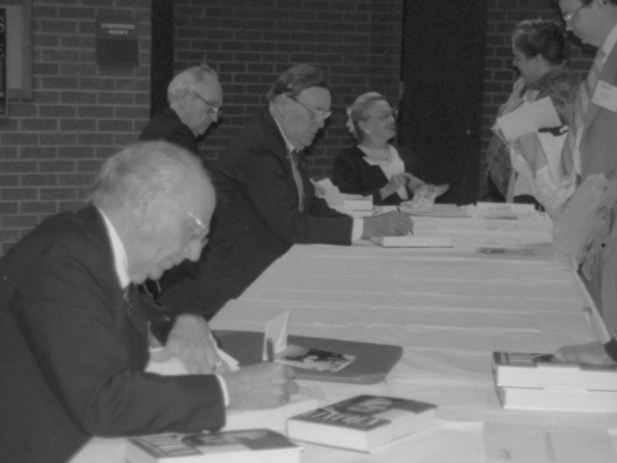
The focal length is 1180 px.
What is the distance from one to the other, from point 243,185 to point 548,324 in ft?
5.00

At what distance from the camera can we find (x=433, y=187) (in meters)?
5.26

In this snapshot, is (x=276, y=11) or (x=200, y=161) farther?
(x=276, y=11)

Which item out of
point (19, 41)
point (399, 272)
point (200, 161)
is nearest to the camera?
point (200, 161)

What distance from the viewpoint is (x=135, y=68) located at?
662cm

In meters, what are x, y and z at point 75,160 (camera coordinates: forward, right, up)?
(6.57, -1.29, 0.39)

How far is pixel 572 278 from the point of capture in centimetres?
343

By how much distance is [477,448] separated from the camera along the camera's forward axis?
5.87 ft

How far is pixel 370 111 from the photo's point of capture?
19.3 feet

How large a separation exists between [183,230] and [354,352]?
0.52m

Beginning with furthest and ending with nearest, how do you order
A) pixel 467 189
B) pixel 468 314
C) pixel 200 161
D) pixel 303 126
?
pixel 467 189 > pixel 303 126 > pixel 468 314 > pixel 200 161

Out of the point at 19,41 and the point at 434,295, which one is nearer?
the point at 434,295

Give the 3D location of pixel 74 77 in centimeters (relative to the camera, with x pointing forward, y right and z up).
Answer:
(649, -127, 84)

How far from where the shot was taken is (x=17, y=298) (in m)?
1.87

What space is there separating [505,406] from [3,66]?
15.8 ft

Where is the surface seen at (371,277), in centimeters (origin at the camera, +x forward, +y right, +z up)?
(338, 18, -13)

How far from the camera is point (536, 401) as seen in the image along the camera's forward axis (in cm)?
200

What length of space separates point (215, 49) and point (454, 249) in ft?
15.3

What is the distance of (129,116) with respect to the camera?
665 cm

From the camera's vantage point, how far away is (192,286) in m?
4.08

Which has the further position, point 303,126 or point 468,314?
point 303,126

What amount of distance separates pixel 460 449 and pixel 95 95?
5.08m

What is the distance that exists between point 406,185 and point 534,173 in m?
1.43
